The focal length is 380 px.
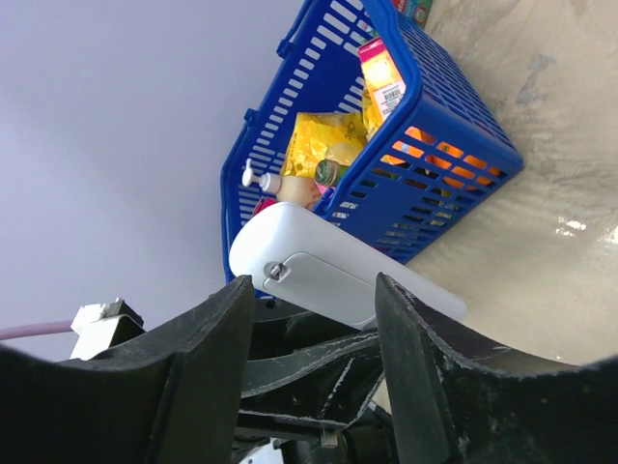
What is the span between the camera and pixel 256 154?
2.062 ft

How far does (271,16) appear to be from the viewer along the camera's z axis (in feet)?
2.154

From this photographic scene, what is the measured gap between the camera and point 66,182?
0.548 metres

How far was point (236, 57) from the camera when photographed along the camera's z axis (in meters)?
0.637

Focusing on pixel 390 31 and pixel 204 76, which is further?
pixel 204 76

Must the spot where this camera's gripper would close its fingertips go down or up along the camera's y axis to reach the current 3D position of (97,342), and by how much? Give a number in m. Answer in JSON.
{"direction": "down", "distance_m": 0.036}

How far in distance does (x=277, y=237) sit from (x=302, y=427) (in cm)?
13.7

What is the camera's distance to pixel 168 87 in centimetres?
59.4

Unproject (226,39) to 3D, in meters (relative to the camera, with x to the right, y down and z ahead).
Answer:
(-0.150, -0.329, 0.625)

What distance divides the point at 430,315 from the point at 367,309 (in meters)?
0.091

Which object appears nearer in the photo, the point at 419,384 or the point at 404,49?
the point at 419,384

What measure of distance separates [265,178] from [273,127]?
0.081 meters

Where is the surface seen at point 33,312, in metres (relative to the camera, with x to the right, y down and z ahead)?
(-0.416, 0.110, 0.551)

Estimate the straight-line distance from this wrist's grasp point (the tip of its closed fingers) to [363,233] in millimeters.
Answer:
286

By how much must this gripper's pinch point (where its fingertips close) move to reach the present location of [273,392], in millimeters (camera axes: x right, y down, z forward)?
(-23, 70, 66)

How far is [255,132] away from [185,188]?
14.9 cm

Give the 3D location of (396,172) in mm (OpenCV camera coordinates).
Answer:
(73, -60, 348)

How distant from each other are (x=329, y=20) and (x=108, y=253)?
467 mm

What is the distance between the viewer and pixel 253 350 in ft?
0.769

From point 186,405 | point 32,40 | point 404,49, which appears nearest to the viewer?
point 186,405

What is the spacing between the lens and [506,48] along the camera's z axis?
1.470 feet

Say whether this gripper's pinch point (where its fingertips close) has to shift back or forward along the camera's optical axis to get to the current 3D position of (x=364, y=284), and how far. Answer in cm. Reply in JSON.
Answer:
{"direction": "forward", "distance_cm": 2.8}

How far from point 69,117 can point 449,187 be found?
52.7 centimetres

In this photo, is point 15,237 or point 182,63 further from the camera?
point 182,63

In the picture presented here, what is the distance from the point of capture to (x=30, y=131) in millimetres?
519

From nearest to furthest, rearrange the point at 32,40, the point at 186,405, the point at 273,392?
the point at 186,405 → the point at 273,392 → the point at 32,40

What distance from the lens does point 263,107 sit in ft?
1.856
